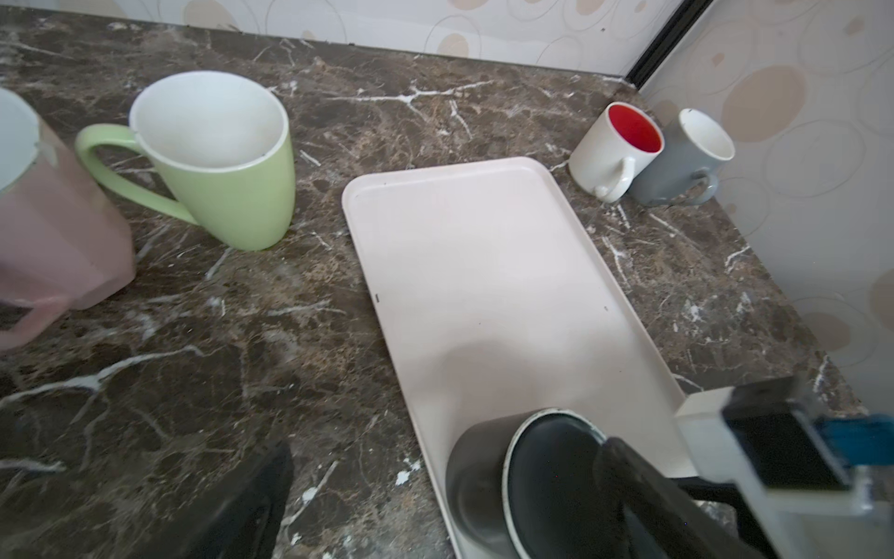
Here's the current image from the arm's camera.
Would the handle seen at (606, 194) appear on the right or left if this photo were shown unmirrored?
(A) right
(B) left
A
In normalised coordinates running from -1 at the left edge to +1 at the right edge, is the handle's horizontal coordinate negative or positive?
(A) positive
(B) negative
A
